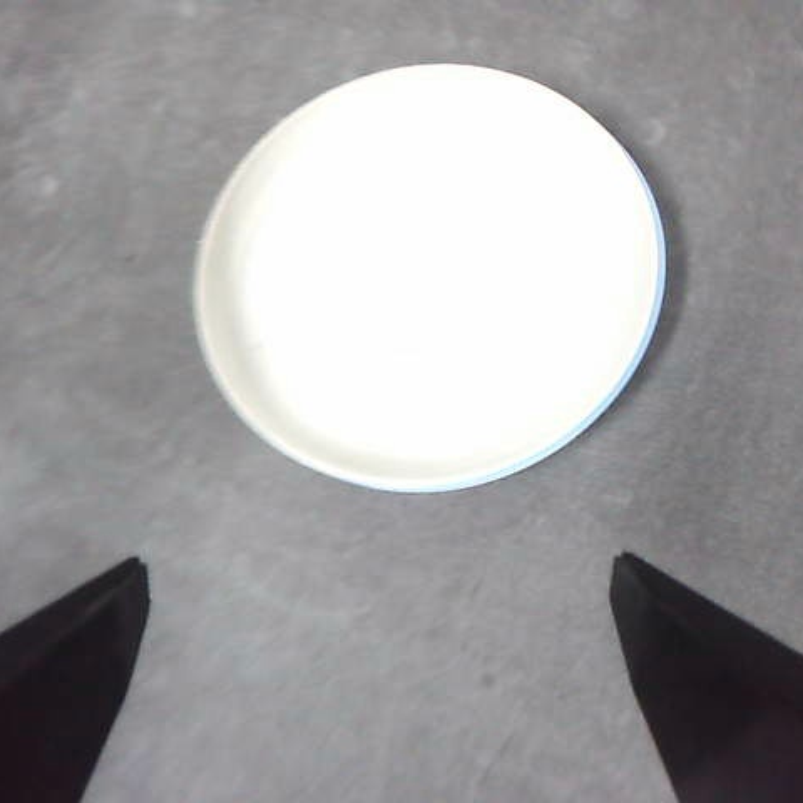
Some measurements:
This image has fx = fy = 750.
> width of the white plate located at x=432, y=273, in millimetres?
Approx. 207 mm.
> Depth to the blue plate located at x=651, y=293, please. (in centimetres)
Approx. 31.5 cm.
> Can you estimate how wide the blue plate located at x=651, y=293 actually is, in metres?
Approx. 0.219 m.
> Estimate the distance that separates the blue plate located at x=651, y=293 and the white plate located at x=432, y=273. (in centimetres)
Approx. 10.0 cm.
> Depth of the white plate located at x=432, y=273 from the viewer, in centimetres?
Approx. 36.0 cm.
